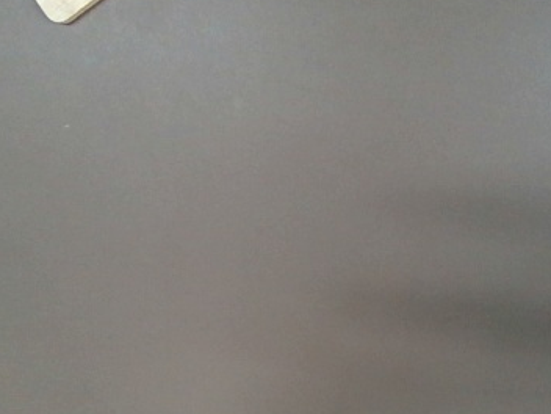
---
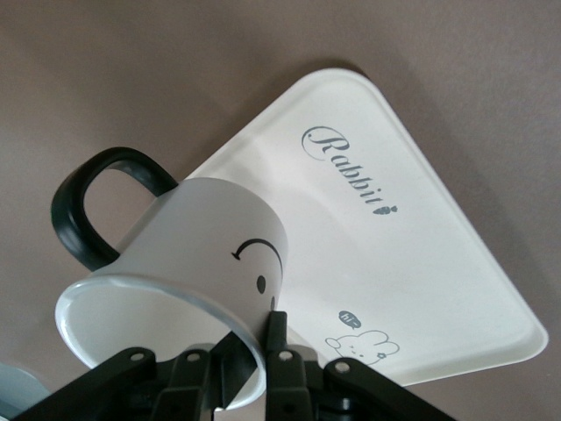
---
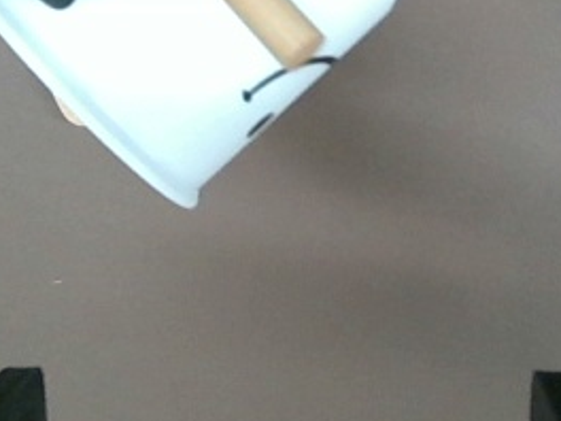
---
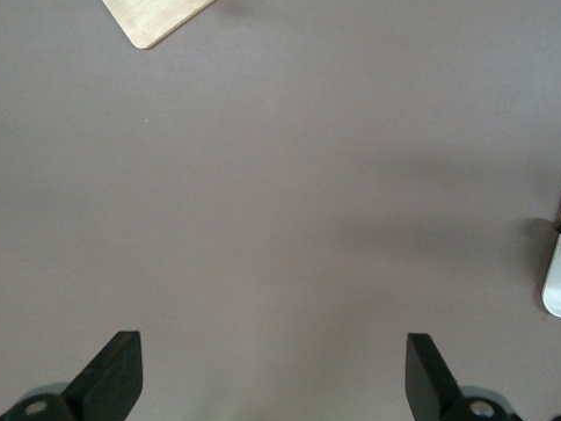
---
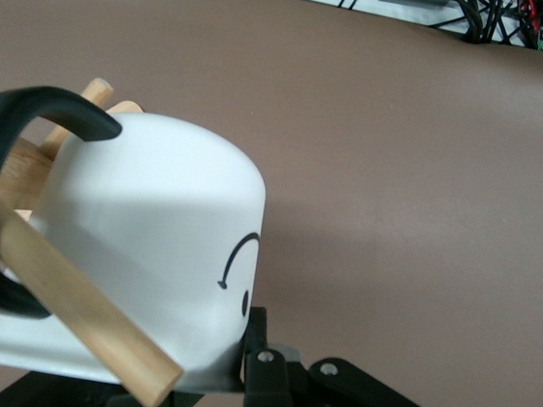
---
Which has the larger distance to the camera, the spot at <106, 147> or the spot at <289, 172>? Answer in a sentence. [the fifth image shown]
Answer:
I'd go with the spot at <289, 172>.
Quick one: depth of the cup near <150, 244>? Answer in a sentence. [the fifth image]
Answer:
It's roughly 4.4 inches from the lens.
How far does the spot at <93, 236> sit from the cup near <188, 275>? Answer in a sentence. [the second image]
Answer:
My estimate is 1.5 inches.
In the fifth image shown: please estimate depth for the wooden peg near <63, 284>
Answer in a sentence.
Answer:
It's 3.1 inches away.
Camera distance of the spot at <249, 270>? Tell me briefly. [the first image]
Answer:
Maybe 23.7 inches.
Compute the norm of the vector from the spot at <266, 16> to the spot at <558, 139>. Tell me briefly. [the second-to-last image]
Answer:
Around 16.3 inches.
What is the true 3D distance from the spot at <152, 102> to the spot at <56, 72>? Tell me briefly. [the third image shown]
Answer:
Roughly 0.9 inches in a straight line.
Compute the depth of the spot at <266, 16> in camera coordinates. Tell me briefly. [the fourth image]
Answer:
Roughly 22.2 inches from the viewpoint.
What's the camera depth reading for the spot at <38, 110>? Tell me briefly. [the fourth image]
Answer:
Depth: 24.3 inches.
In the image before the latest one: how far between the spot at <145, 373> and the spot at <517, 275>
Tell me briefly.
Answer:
Estimated: 22.3 inches.
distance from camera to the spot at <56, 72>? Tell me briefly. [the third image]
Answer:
About 7.6 inches.
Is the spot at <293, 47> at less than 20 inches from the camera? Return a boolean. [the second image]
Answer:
True
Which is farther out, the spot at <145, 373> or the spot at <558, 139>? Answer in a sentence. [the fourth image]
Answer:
The spot at <145, 373> is deeper.
